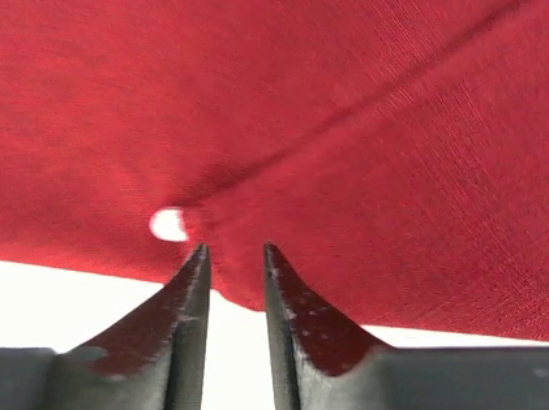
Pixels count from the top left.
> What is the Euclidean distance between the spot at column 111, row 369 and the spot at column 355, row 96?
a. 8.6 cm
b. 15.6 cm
b. 15.6 cm
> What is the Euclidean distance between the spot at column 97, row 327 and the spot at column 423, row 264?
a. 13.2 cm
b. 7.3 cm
a. 13.2 cm
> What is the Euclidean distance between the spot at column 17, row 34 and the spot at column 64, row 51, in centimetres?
1.8 cm
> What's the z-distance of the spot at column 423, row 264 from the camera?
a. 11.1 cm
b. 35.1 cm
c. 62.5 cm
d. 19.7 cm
d. 19.7 cm
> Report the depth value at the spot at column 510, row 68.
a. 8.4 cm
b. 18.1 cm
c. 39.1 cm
b. 18.1 cm
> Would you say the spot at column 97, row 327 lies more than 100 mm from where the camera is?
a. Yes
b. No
a. Yes
